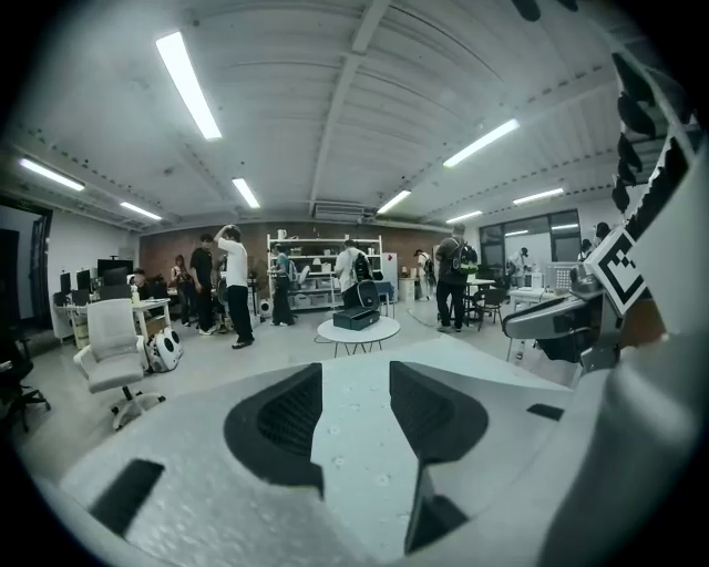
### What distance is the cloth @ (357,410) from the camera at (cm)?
~35.9 centimetres.

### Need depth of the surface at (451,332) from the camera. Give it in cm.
~238.7 centimetres.

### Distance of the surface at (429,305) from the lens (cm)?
~440.9 centimetres.

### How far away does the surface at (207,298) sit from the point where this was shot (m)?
~2.456 metres.

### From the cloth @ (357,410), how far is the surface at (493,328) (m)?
~3.096 metres.

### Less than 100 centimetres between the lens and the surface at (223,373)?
No.

